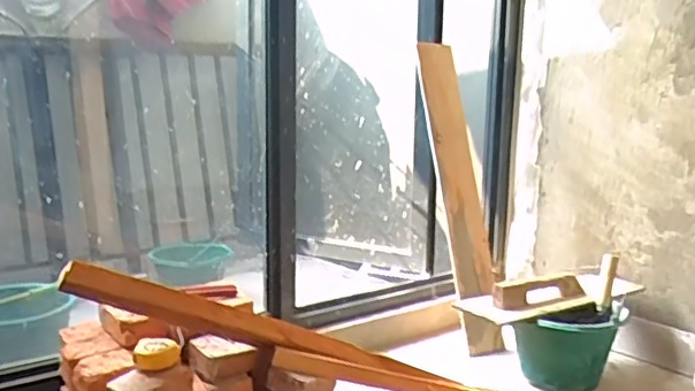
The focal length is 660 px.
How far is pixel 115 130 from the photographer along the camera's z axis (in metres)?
2.089

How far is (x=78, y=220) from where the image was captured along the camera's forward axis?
2.019 metres

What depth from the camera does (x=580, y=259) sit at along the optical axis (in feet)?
5.775

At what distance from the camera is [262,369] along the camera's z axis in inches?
44.81

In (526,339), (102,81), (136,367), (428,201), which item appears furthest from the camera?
(102,81)

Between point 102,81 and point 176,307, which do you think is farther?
point 102,81

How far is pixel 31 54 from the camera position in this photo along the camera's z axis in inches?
73.27

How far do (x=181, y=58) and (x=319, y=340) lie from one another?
4.049 ft

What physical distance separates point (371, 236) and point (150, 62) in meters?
0.876

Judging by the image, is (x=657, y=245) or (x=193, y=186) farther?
(x=193, y=186)

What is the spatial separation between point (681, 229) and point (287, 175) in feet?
3.195

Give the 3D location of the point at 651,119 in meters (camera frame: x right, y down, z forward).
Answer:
(0.755, -0.190, 1.639)

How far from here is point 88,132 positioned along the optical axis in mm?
2036

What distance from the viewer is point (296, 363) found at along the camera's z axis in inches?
44.75

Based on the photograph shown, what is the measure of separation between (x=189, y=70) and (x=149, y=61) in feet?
0.405

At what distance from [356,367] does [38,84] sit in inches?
52.33

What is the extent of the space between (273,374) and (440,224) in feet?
3.292

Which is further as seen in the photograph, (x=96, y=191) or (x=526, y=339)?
(x=96, y=191)

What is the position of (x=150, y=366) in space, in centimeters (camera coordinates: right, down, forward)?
(-30.5, 26.4, 102.1)

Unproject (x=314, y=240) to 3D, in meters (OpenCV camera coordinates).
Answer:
(-0.096, 0.133, 1.934)

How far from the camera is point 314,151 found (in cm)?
184.1

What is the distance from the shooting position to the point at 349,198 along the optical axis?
1.874m

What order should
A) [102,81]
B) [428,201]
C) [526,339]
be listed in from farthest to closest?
[102,81]
[428,201]
[526,339]
